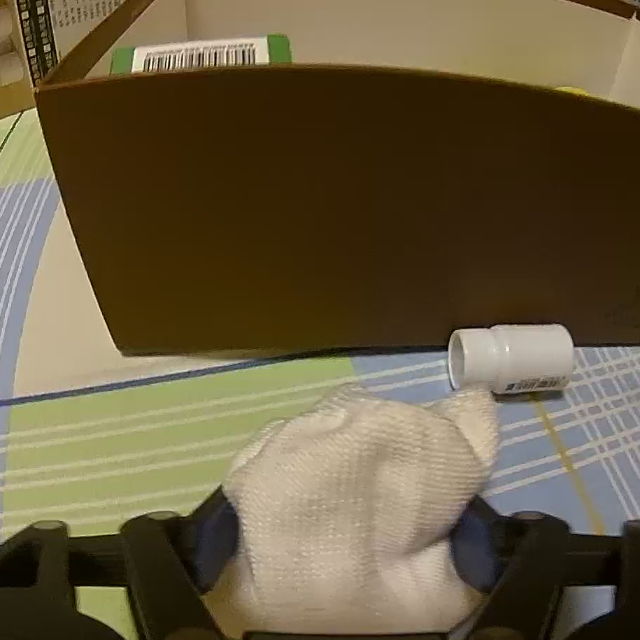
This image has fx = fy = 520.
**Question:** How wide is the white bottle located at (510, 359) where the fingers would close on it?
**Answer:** Around 28 mm

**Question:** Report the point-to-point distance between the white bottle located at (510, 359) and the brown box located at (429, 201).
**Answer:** Around 70 mm

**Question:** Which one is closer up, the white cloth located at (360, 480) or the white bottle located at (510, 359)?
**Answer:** The white cloth

